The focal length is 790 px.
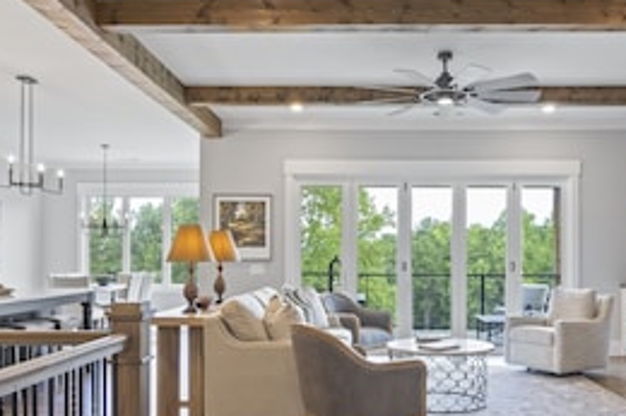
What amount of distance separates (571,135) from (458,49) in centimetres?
340

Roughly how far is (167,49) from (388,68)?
69.7 inches

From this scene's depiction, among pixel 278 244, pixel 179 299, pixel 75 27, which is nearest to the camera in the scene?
pixel 75 27

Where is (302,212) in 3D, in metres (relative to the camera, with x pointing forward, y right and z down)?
(8.83, -0.11, 0.07)

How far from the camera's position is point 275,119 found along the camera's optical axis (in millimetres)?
8579

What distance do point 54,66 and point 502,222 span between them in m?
4.99

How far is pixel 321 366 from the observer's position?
4.09 metres

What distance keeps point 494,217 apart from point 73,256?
679 centimetres

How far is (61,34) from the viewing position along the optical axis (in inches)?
220

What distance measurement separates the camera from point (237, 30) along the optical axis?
4986mm

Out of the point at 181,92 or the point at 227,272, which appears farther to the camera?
the point at 227,272

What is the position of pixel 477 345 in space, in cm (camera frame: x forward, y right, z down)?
(581, 123, 103)

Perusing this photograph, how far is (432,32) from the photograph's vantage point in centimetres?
526

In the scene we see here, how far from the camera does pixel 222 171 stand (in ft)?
28.9

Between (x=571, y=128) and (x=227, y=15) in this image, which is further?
(x=571, y=128)

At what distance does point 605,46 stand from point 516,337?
292 centimetres

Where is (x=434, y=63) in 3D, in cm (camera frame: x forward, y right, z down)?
(634, 97, -114)

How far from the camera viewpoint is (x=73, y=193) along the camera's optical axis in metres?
12.6

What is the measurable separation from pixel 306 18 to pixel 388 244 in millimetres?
4398

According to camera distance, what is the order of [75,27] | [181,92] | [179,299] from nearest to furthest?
[75,27] → [181,92] → [179,299]

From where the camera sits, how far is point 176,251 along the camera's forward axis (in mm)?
6195

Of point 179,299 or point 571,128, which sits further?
point 179,299

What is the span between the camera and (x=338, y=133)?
29.0ft
